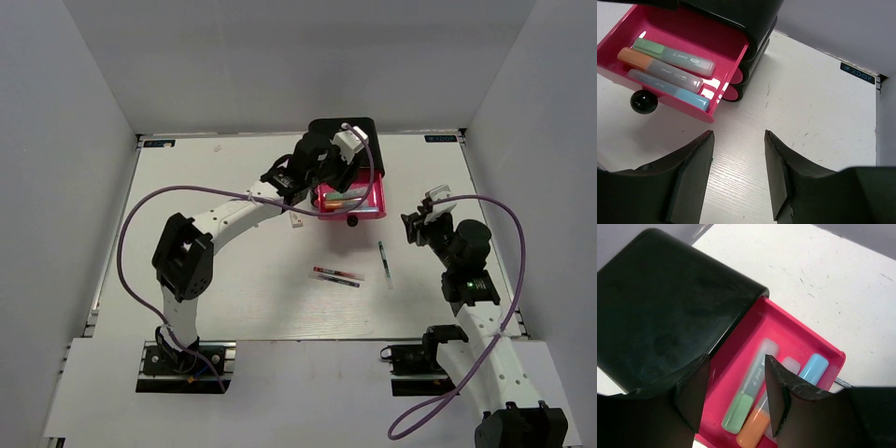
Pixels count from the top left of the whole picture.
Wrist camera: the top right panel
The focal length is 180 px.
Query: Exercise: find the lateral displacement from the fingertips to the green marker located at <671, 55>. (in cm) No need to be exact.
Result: 10 centimeters to the left
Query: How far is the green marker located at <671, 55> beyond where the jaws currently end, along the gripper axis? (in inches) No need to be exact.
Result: 6 inches
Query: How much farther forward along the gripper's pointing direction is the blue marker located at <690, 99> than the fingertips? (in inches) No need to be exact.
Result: 3 inches
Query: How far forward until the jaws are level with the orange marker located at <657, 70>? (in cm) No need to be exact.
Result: 12 centimeters
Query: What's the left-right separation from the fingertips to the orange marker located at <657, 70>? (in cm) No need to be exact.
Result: 11 centimeters to the left
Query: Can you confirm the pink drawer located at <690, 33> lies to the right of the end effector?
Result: no
